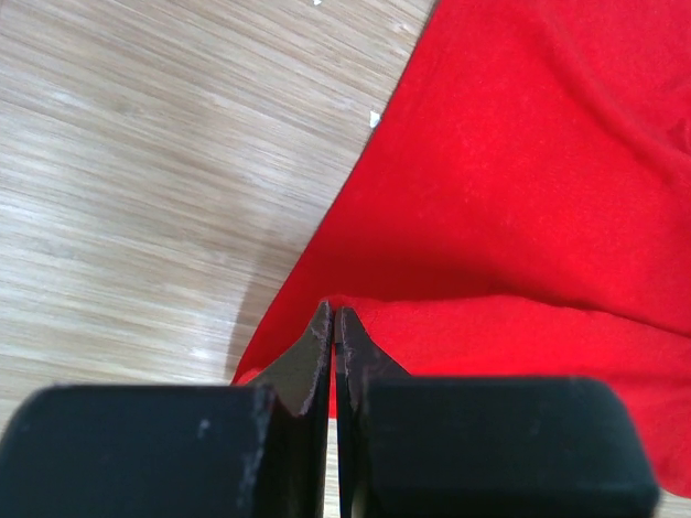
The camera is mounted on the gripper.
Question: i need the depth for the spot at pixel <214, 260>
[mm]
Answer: ~212 millimeters

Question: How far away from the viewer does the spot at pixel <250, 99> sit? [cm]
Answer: ~20.0 centimeters

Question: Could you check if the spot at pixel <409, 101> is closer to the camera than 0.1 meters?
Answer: No

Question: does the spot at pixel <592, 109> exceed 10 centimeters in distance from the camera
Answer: Yes

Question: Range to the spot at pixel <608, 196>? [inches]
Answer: ~10.9 inches

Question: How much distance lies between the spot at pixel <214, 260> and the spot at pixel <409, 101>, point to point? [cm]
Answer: ~12.7 centimeters

